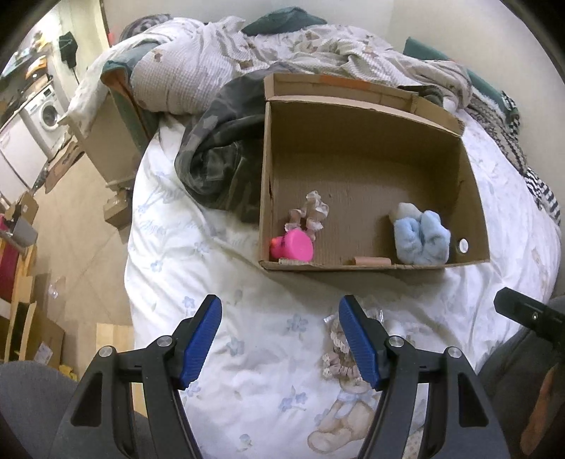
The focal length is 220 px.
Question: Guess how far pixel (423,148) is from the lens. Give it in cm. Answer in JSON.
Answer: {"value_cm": 25.7}

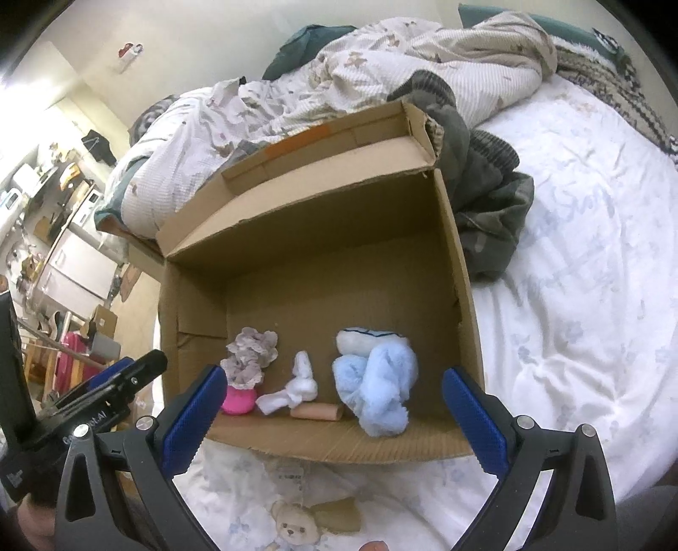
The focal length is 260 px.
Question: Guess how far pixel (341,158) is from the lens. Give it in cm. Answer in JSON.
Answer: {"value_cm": 27.0}

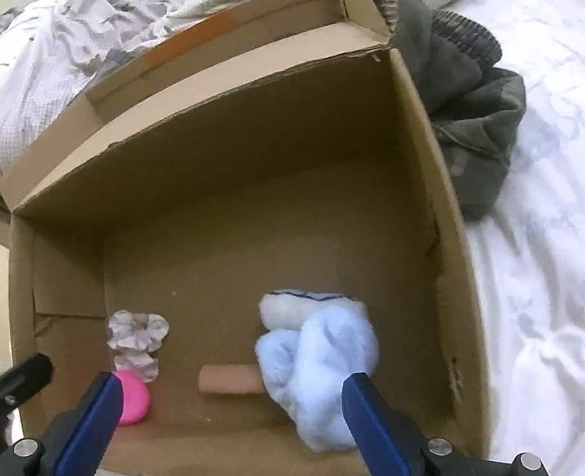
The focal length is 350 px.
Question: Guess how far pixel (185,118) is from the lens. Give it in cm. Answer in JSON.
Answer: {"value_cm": 16.8}

